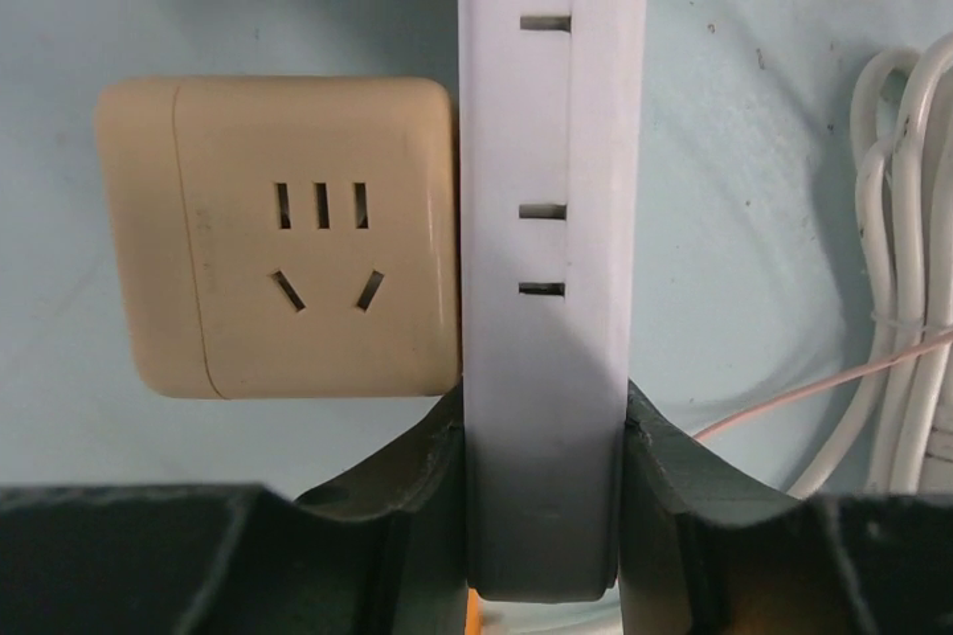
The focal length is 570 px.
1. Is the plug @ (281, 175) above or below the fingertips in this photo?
above
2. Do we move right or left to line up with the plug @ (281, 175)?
left
